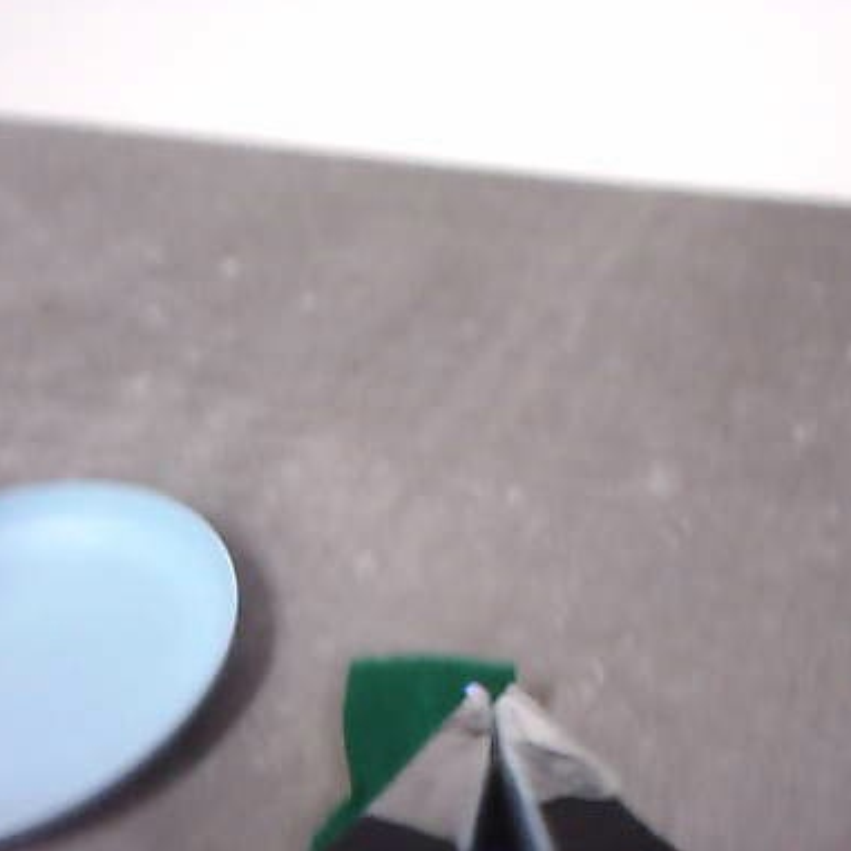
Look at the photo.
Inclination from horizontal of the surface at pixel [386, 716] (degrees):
14
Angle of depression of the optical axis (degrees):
37
